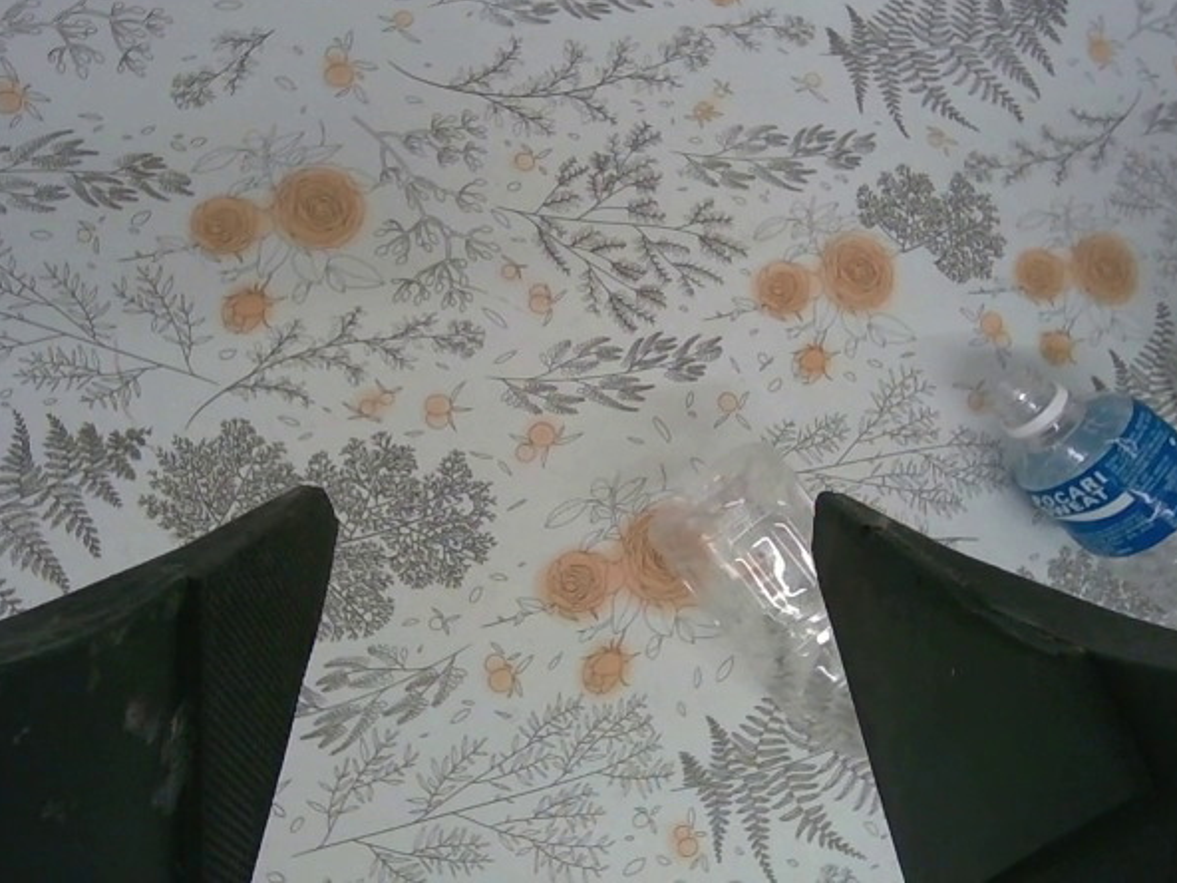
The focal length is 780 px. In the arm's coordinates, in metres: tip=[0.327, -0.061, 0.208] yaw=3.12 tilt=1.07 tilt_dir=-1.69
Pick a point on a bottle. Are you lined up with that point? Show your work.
Bottle: at (1098, 464)
Where the gripper would land, going straight down: (495, 536)
Offset right in the image ≈ 0.256 m
Offset up in the image ≈ 0.032 m
Image right, in the arm's axes = (cos(yaw), sin(yaw)) = (cos(3.12), sin(3.12)) = (-1.000, 0.022)
Image up, in the arm's axes = (-sin(yaw), cos(yaw)) = (-0.022, -1.000)
Move = offset right × image right + offset up × image up = 0.256 × (-1.000, 0.022) + 0.032 × (-0.022, -1.000) = (-0.257, -0.026) m
New position = tip + move = (0.327, -0.061) + (-0.257, -0.026) = (0.070, -0.087) m
Distance to move = √((-0.257)² + (-0.026)²) = 0.258 m
Lined up (within 0.02 m)? 0.258 ≥ 0.02, so no
